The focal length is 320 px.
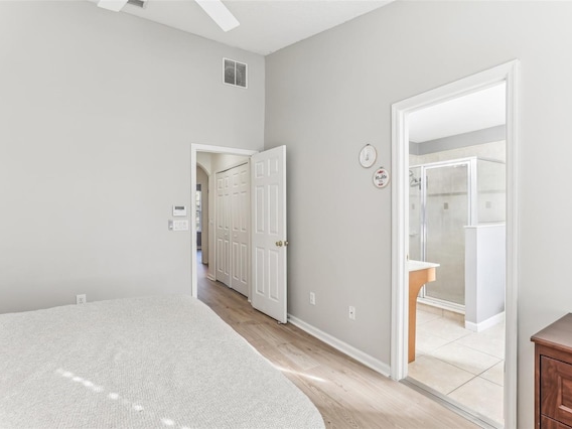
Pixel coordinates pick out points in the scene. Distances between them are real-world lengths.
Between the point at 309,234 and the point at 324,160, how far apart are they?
0.79 meters

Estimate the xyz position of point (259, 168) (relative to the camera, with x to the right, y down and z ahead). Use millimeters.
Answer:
(-321, -557, 3866)

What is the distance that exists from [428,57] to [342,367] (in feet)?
8.10

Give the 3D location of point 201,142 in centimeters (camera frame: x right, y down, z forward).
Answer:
(-94, -81, 358)

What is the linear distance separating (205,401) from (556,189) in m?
1.90

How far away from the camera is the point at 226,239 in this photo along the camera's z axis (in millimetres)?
5379

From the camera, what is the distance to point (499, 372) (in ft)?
8.36

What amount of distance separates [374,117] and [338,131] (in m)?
0.43

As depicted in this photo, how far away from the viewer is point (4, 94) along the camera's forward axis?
267 cm

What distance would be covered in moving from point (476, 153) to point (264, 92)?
3.17 meters

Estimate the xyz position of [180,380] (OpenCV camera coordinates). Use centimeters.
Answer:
(-37, 58, 113)

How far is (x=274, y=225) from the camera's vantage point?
11.9 feet

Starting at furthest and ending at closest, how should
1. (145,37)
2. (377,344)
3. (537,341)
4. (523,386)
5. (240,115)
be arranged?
1. (240,115)
2. (145,37)
3. (377,344)
4. (523,386)
5. (537,341)

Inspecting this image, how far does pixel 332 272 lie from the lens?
306 centimetres

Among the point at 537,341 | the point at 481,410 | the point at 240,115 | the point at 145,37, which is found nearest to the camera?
the point at 537,341

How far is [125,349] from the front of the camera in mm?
1402

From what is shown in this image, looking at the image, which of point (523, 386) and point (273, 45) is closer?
point (523, 386)

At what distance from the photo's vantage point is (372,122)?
8.62ft

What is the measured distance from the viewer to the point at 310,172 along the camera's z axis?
3339mm

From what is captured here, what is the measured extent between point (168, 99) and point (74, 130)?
0.93 metres

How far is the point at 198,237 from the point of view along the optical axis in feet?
36.8

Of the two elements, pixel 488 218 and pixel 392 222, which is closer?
pixel 392 222
